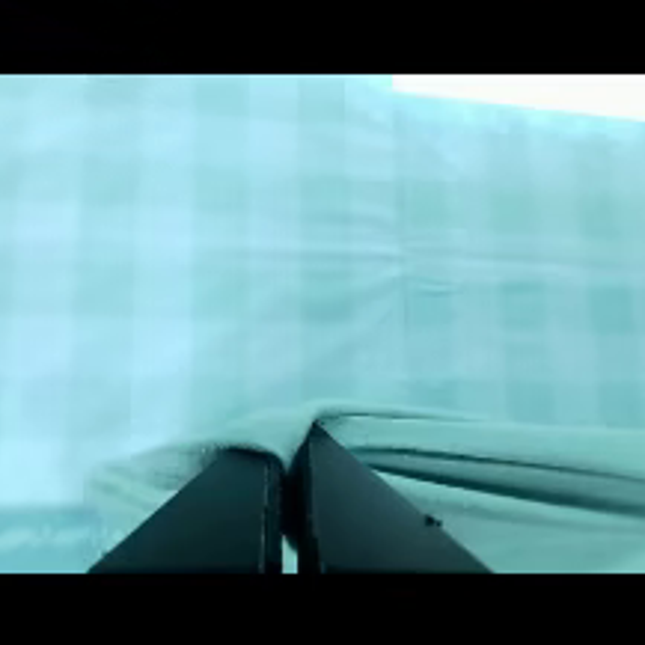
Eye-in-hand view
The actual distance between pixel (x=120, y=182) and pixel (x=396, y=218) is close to 0.193 meters.
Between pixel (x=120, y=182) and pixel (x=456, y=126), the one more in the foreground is pixel (x=120, y=182).
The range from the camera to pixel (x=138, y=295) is 0.458 meters.
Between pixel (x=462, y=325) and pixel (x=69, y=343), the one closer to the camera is pixel (x=69, y=343).
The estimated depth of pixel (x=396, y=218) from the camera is 0.515 meters.
